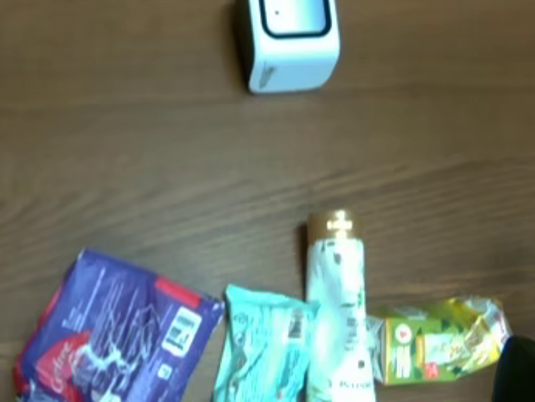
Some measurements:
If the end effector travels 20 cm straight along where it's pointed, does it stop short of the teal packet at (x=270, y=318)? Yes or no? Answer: yes
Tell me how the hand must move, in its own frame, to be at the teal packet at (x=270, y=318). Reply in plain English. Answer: In gripper coordinates, the offset from the fingertips to the teal packet at (x=270, y=318) is 4.0 cm to the right, 21.4 cm down and 26.1 cm forward.
